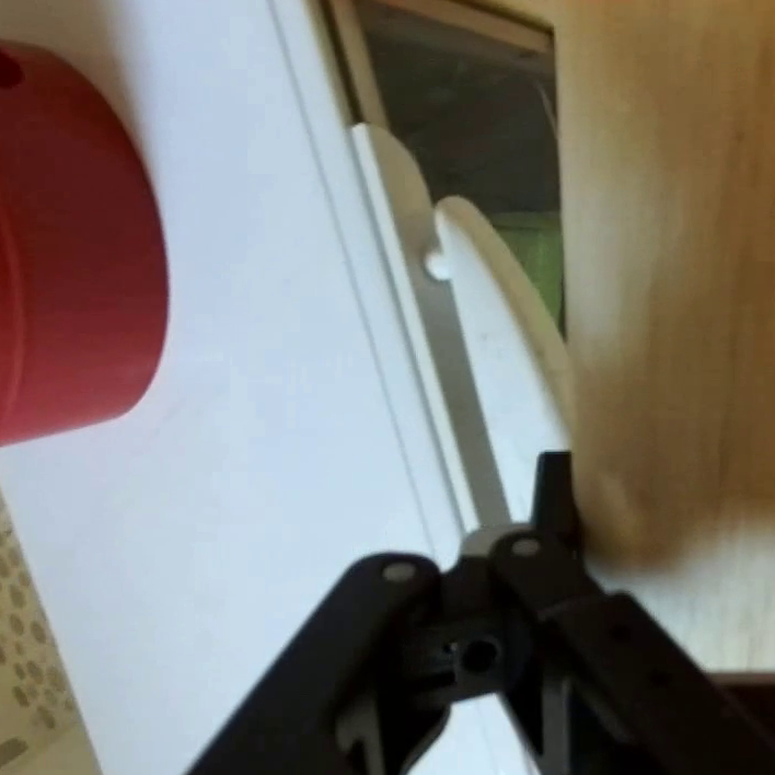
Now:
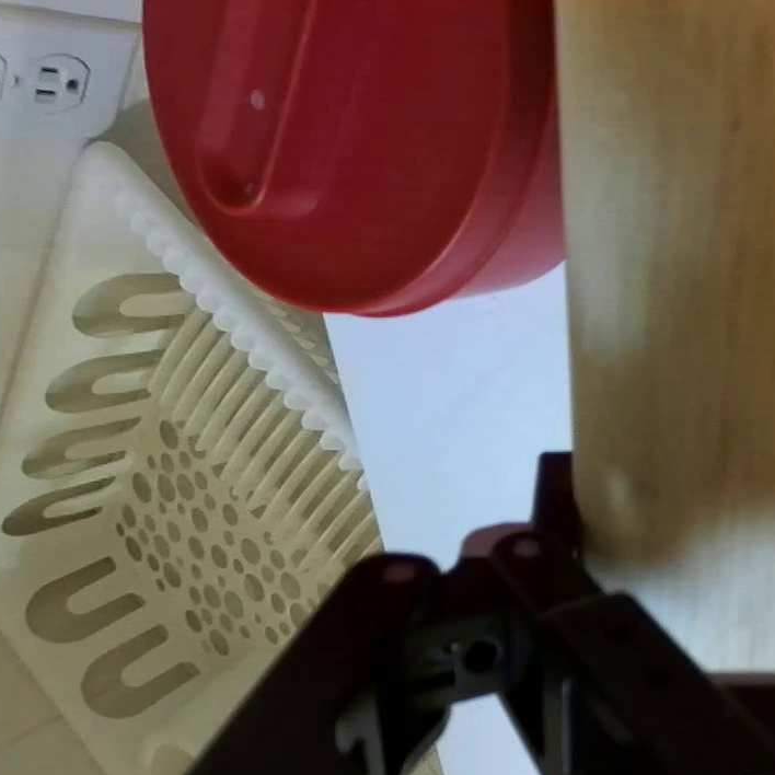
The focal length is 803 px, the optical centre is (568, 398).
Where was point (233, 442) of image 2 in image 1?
hidden
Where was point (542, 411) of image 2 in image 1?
[151, 527]
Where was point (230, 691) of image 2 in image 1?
[56, 766]
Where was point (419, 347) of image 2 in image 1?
[57, 468]
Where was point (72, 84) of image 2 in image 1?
out of view
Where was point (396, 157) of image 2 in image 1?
out of view
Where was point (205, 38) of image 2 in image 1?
out of view
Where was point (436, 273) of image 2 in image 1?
out of view
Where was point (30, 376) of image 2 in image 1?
out of view
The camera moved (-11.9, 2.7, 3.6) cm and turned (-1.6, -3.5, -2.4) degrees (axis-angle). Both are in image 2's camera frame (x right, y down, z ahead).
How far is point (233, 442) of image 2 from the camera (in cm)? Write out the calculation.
Match in image 1: hidden, so can't triangulate
Depth: about 60.9 cm
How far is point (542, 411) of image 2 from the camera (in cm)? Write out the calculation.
Match in image 1: (151, 527)
Lens distortion: small
Corrected for the turn = (151, 527) rotated by (1.6, 3.5, 2.4) degrees = (208, 485)
Parallax in x = 208 - 542 = -334 px
Pixels from centre = 208 - 568 = -360 px
Depth = (focal length * move right - pixels from centre * move ahead) / parallax = (803 * (-11.9) - (-360) * 3.6) / (-334) = (-9555.7 - (-1296)) / (-334) = -8259.7 / (-334) = 24.7 cm
